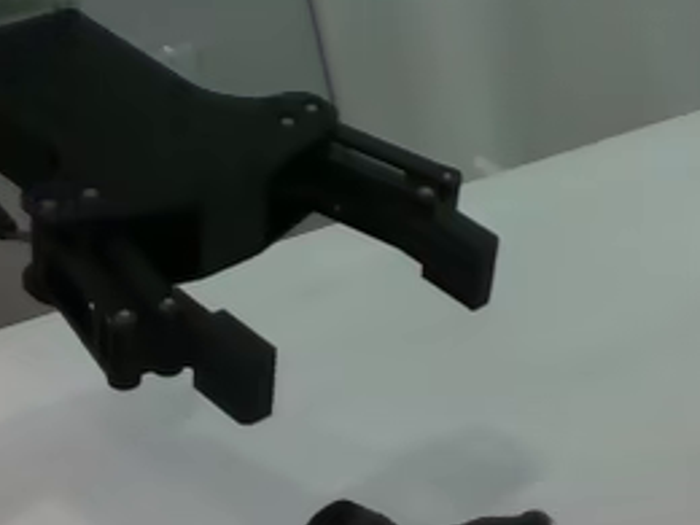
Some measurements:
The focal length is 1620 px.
From this vantage point, how far off is the spot at pixel (625, 109) in cm?
Answer: Estimated at 136.8 centimetres.
Let me check the distance from the spot at pixel (230, 119) to the spot at pixel (599, 214). Give it in cm.
Answer: It's about 39.1 centimetres.
Is the spot at pixel (230, 119) more in the foreground than the spot at pixel (545, 12)? Write 1 for yes and 0 for no.
Answer: 1
